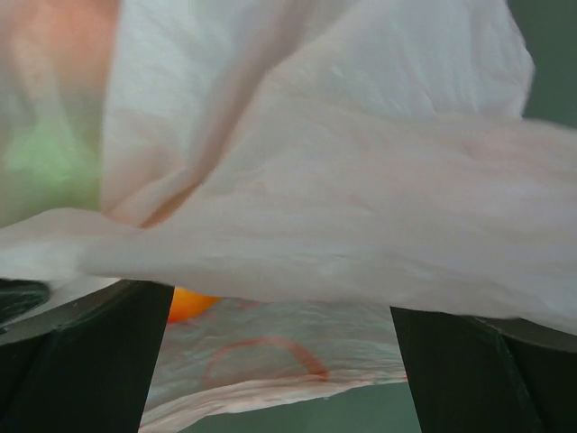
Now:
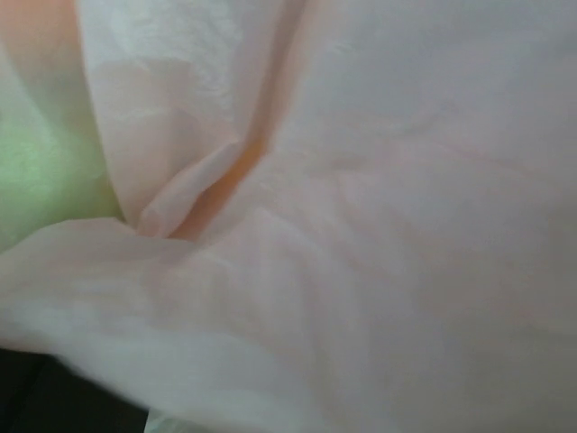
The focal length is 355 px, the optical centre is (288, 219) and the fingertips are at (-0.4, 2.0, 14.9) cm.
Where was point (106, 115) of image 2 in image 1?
[111, 140]
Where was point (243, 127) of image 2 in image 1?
[193, 162]
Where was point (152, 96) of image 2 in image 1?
[142, 134]
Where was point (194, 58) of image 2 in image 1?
[173, 117]
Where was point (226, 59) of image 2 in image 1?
[190, 121]
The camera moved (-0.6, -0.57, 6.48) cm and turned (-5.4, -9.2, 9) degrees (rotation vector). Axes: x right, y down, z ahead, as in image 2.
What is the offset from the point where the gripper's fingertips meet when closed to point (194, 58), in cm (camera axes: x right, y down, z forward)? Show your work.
In image 1: (173, 117)
Lens distortion: small
Corrected for the turn = (173, 117) rotated by (5.4, 9.2, -9) degrees = (214, 100)
Parallax in y = 100 − 58 = 42 px
Pixels from centre = 100 − 219 = -119 px
Depth = (focal length × move down − pixels from centre × move ahead) / parallax = (355 × (-0.57) − (-119) × 6.48) / 42 = (-202.35 − (-771.12)) / 42 = 568.77 / 42 = 13.5 cm
Right of the camera = (x − centre x) × depth / focal length = (194 − 288) × 13.5 / 355 = -3.6 cm
Down from the camera = (y − centre y) × depth / focal length = (58 − 219) × 13.5 / 355 = -6.1 cm
Offset = (right, down, depth) − fingertips = (-3.6, -6.1, 13.5) − (-0.4, 2.0, 14.9) = (-3.2, -8.1, -1.4) cm
Between the fingers? no
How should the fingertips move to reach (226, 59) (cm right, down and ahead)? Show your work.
In image 1: (190, 121)
Lens distortion: small
Corrected for the turn = (190, 121) rotated by (5.4, 9.2, -9) degrees = (231, 100)
Parallax in y = 100 − 59 = 41 px
Pixels from centre = 100 − 219 = -119 px
Depth = (focal length × move down − pixels from centre × move ahead) / parallax = (355 × (-0.57) − (-119) × 6.48) / 41 = (-202.35 − (-771.12)) / 41 = 568.77 / 41 = 13.9 cm
Right of the camera = (x − centre x) × depth / focal length = (226 − 288) × 13.9 / 355 = -2.4 cm
Down from the camera = (y − centre y) × depth / focal length = (59 − 219) × 13.9 / 355 = -6.3 cm
Offset = (right, down, depth) − fingertips = (-2.4, -6.3, 13.9) − (-0.4, 2.0, 14.9) = (-2.0, -8.3, -1.0) cm
Between the fingers? no
